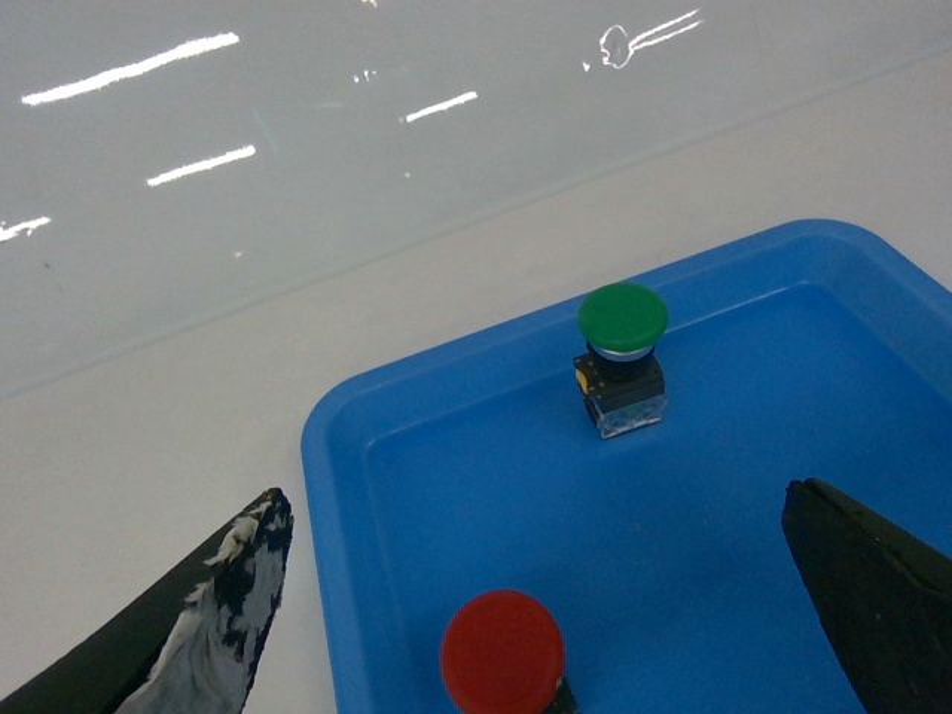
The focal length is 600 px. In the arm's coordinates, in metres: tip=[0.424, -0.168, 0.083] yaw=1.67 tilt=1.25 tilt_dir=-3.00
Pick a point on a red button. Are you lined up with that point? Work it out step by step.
Red button: pixel (503, 647)
Spot straight below the gripper: (564, 657)
Error right in the picture: about -0.018 m
Error up in the picture: about 0.004 m
Picture right, in the arm's axes = (cos(yaw), sin(yaw)) = (cos(1.67), sin(1.67)) = (-0.099, 0.995)
Picture up, in the arm's axes = (-sin(yaw), cos(yaw)) = (-0.995, -0.099)
Move = error right * picture right + error up * picture up = -0.018 * (-0.099, 0.995) + 0.004 * (-0.995, -0.099) = (-0.002, -0.018) m
Target = tip + move = (0.424, -0.168) + (-0.002, -0.018) = (0.422, -0.186) m
Distance to move = sqrt((-0.002)^2 + (-0.018)^2) = 0.018 m
Lined up (within 0.02 m)? 0.018 < 0.02, so yes
